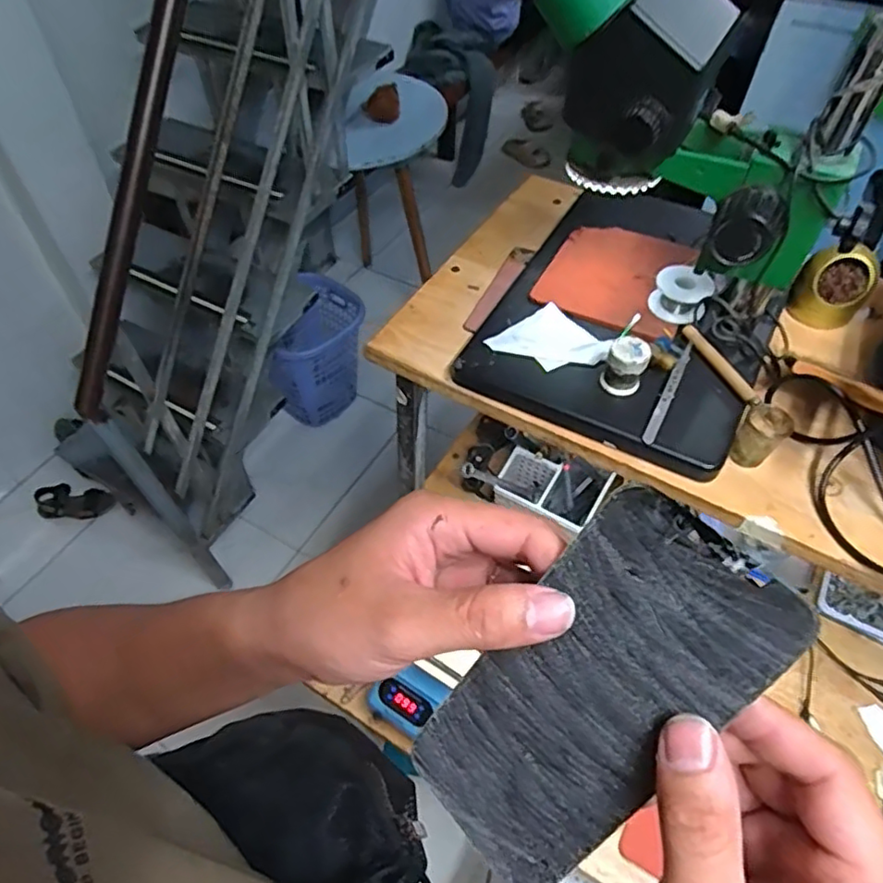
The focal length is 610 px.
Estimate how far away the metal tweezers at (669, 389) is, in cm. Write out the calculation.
Edges: (688, 344), (645, 445)
True span across the view: about 10.0 cm
Apparent span = sqrt((688 - 645)^2 + (445 - 344)^2) = 110 px
Distance = focal length * true span / apparent span = 610 * 10.0 / 110 = 55.5 cm
